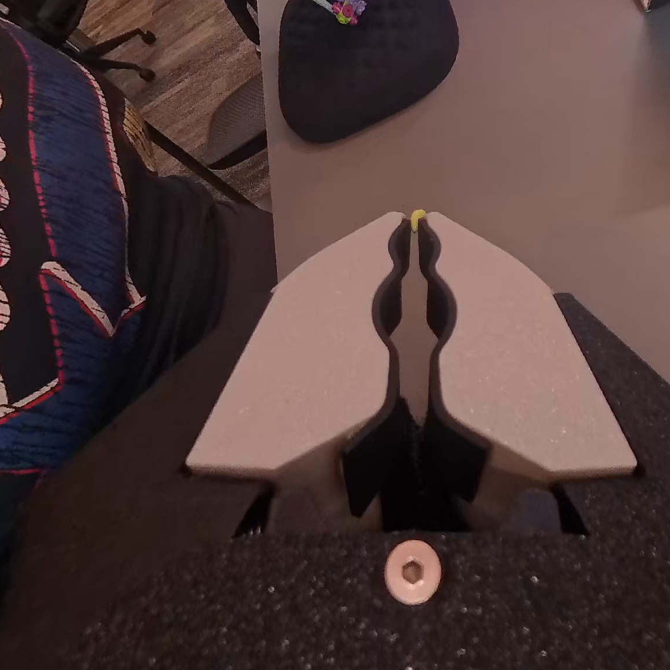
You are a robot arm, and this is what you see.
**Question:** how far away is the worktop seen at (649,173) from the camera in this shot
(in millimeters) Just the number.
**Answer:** 163

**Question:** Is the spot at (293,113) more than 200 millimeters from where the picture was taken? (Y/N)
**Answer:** Y

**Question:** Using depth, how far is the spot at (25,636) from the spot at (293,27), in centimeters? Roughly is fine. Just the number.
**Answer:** 36

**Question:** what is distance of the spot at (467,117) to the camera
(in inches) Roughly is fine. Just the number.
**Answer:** 9

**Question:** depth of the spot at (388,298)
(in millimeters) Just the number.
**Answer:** 98

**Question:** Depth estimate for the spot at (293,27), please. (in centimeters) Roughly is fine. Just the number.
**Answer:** 32

